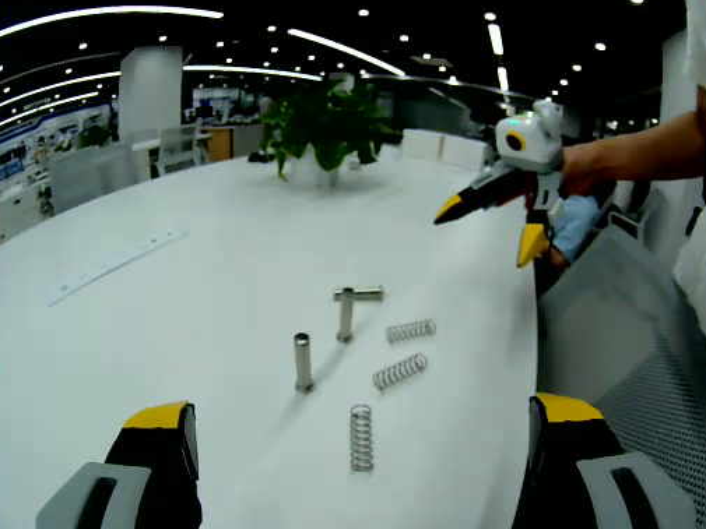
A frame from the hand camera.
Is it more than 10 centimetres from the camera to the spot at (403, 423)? Yep.
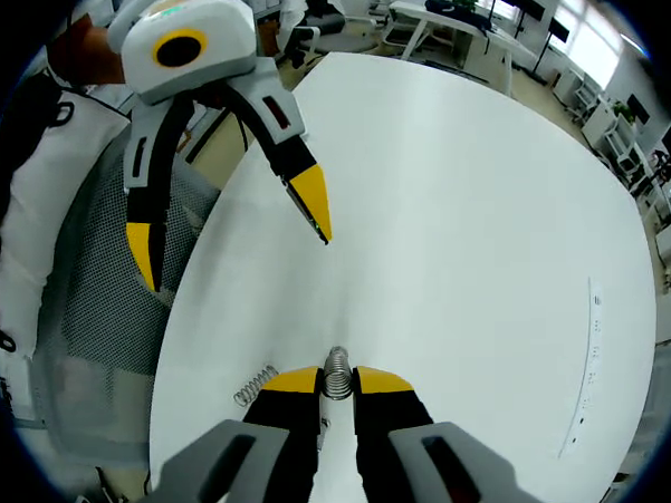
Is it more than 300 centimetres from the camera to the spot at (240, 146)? Nope.
